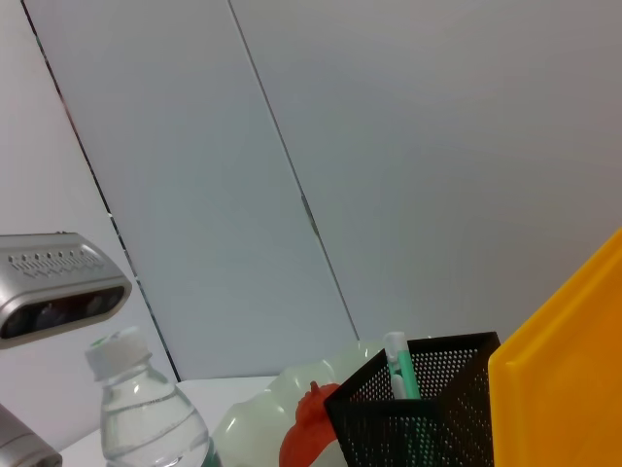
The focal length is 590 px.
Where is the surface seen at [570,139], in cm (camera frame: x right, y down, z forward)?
(19.8, -7.4, 46.3)

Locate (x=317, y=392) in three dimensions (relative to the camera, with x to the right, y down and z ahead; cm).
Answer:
(0.0, 12.0, 44.8)

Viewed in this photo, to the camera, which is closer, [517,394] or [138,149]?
[517,394]

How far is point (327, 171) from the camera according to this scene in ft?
2.065

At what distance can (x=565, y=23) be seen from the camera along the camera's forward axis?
441 millimetres

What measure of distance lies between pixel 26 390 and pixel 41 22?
1.773 feet

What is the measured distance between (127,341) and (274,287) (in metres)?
0.414

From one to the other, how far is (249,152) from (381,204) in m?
0.188

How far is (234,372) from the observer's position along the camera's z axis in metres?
0.856

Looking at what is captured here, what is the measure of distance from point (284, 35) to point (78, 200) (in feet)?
1.562

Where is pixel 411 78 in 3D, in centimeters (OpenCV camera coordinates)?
(8.5, -14.1, 53.3)

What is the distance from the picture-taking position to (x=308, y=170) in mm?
645

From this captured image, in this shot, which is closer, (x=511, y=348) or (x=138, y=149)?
(x=511, y=348)

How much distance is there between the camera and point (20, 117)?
2.887ft

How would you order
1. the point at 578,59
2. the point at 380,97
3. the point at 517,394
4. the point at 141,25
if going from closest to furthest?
the point at 517,394 < the point at 578,59 < the point at 380,97 < the point at 141,25

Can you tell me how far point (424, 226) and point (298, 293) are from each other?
0.683 ft

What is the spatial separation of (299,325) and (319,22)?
1.171 ft

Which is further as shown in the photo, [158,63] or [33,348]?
[33,348]

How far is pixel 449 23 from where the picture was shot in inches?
19.54

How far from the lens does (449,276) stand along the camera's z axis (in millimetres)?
574

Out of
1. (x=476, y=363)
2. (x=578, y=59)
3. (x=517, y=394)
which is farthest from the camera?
(x=578, y=59)

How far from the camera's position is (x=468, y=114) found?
509mm

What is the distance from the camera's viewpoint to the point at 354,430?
0.990 feet
